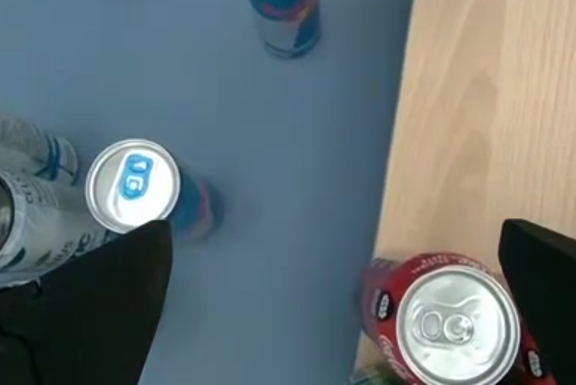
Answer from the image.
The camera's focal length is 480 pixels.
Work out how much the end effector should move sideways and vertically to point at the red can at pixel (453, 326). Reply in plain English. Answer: You'd go 60 millimetres right and 86 millimetres down.
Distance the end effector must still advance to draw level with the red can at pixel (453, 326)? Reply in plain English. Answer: About 76 millimetres along the axis.
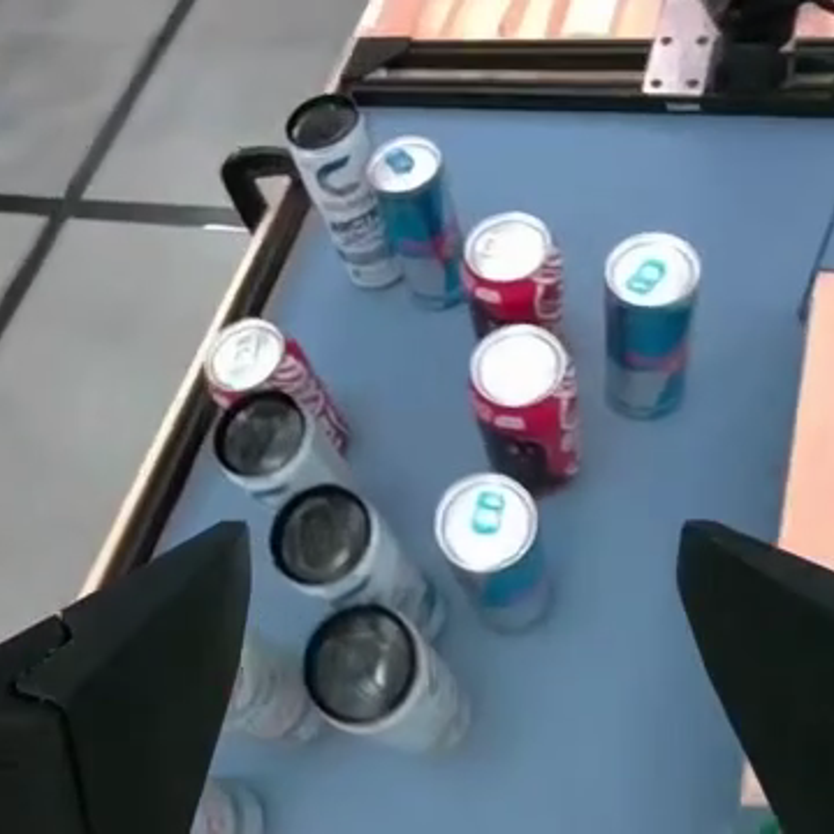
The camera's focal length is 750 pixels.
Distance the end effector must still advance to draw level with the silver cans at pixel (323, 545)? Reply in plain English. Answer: About 229 millimetres along the axis.
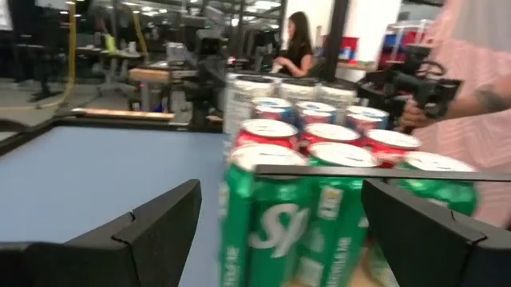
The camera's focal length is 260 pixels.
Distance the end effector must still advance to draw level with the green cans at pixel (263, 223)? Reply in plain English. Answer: About 37 millimetres along the axis.
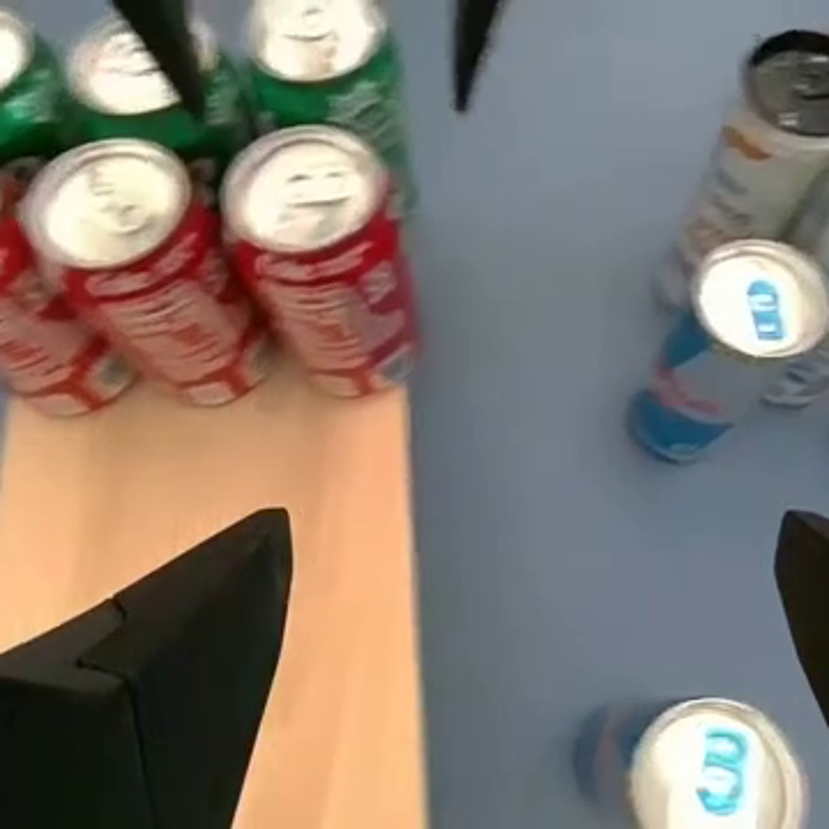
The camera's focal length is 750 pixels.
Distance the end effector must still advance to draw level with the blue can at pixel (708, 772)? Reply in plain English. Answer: About 80 millimetres along the axis.
